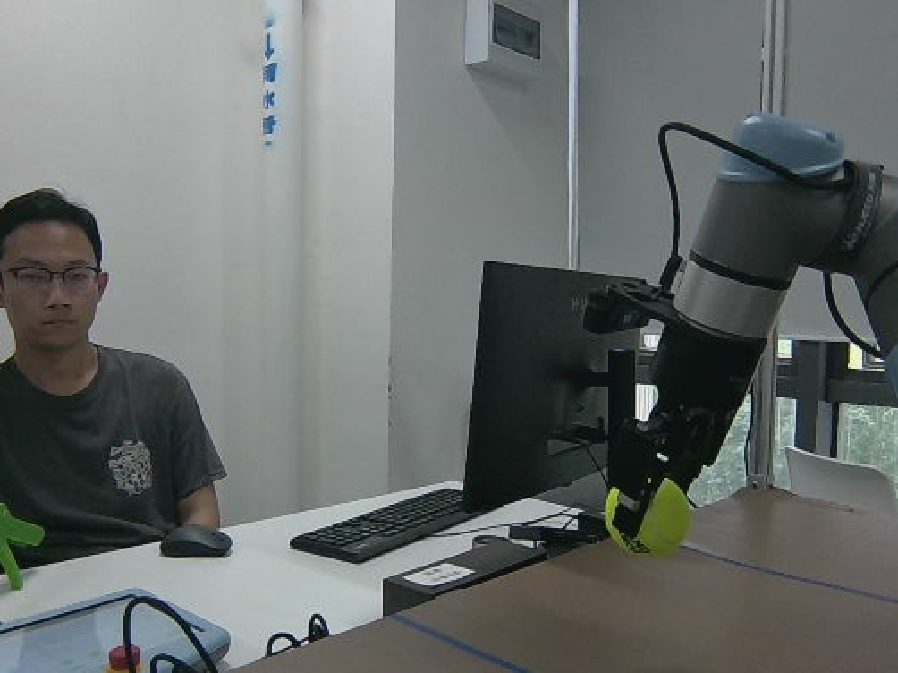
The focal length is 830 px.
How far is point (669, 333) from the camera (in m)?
0.607
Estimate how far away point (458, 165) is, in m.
2.567
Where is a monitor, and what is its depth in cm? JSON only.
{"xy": [553, 383], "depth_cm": 116.4}
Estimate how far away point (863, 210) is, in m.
0.553
